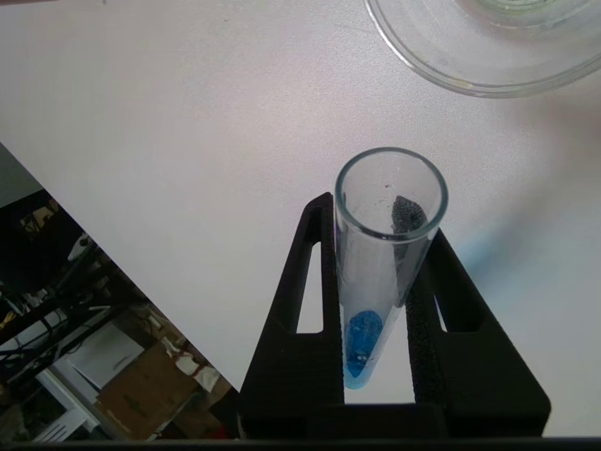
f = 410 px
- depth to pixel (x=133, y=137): 0.31 metres
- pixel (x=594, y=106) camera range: 0.14 metres
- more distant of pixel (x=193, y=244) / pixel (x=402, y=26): Pixel (x=193, y=244)
